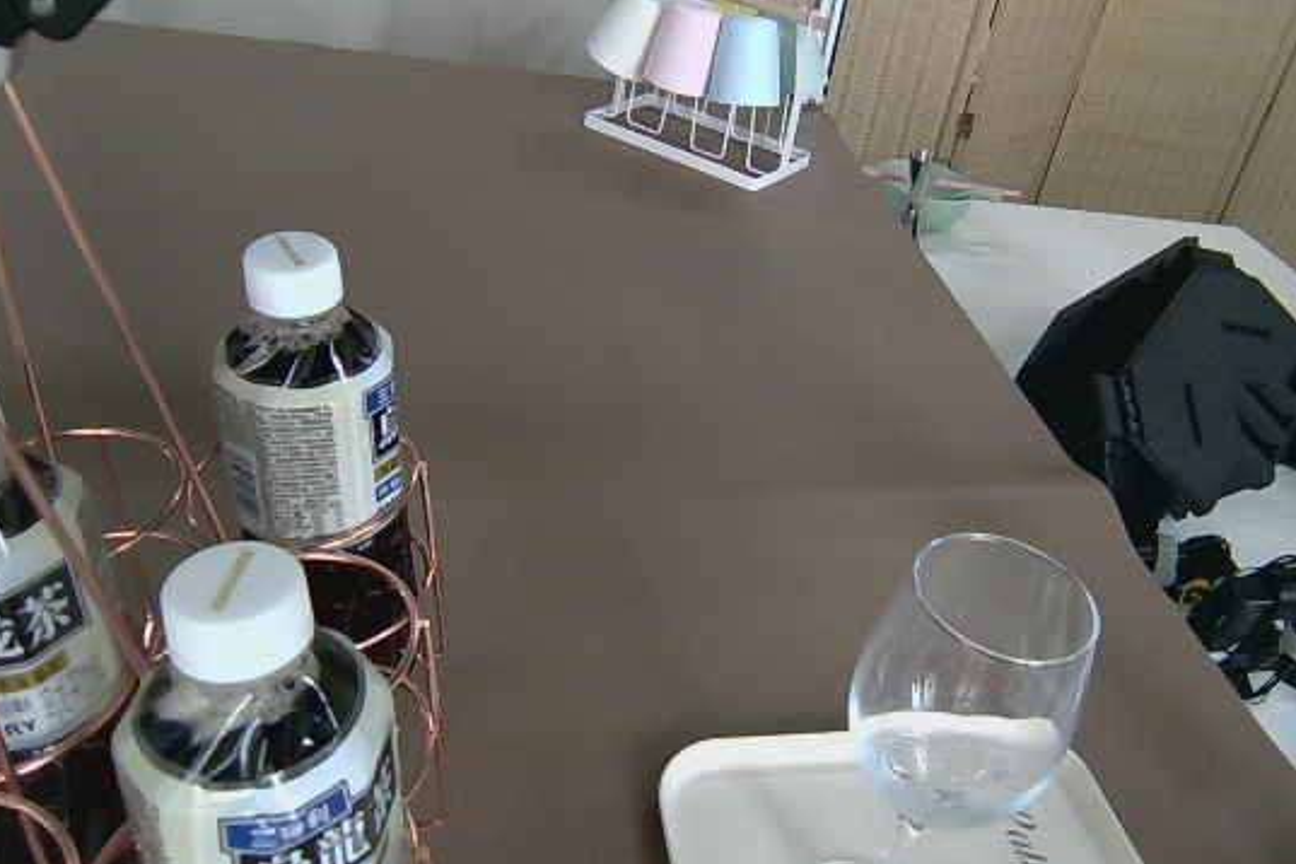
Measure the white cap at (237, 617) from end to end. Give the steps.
True size ≈ 3.6 cm
Opposite edges: (223, 544), (249, 679)
Size in pixels = √((249 - 223)² + (679 - 544)²) = 137 px
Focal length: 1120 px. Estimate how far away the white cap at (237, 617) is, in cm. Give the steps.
Depth = focal length × true size / size in pixels = 1120 × 3.6 / 137 = 29.4 cm
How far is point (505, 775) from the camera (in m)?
0.51
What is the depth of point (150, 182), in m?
0.96
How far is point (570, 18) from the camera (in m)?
1.94
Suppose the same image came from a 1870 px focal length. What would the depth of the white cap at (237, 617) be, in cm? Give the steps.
Depth = focal length × true size / size in pixels = 1870 × 3.6 / 137 = 49.1 cm
